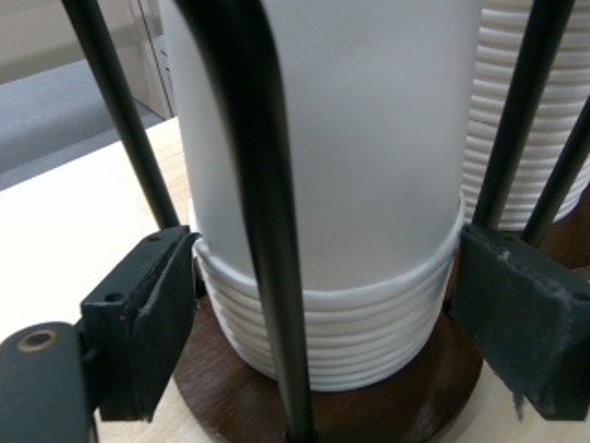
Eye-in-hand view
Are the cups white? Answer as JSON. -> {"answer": "yes"}
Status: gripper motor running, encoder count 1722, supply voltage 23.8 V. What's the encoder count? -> 1722 counts
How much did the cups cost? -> Can't tell from the photo.
Say the depth of the surface at (498,268). Use centimetres. -> About 7.8 cm.
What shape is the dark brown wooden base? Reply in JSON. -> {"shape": "round"}
